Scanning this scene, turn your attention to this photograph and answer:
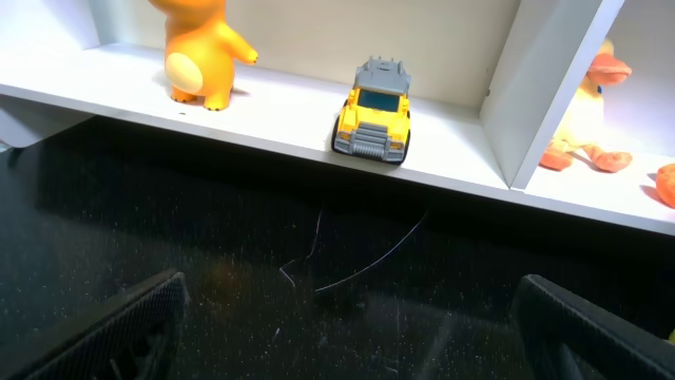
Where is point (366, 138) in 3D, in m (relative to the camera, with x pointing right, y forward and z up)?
(0.028, 0.265, 0.040)

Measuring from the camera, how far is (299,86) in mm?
434

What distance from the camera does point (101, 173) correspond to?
1.288 ft

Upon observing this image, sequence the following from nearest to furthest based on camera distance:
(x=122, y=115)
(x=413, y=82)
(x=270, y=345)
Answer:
(x=270, y=345) → (x=122, y=115) → (x=413, y=82)

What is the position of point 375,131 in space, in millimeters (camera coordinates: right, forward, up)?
(35, 262, 45)

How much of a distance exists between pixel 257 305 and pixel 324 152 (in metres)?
0.14

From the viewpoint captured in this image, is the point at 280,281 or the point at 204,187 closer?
the point at 280,281

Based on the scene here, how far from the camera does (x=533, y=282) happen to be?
90 mm

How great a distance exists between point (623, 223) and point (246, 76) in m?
0.43

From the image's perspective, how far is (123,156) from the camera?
427 millimetres

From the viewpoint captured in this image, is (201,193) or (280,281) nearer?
(280,281)

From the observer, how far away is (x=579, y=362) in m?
0.07

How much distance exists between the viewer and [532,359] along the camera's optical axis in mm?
88

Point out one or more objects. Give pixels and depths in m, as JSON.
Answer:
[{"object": "orange duck toy", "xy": [200, 52], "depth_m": 0.307}, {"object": "shelf divider", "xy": [548, 83], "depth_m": 0.256}]

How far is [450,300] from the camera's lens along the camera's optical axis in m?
0.30

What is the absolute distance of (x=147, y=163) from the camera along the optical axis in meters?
0.42

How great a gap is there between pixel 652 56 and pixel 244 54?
413 mm

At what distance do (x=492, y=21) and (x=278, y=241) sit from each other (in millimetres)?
340
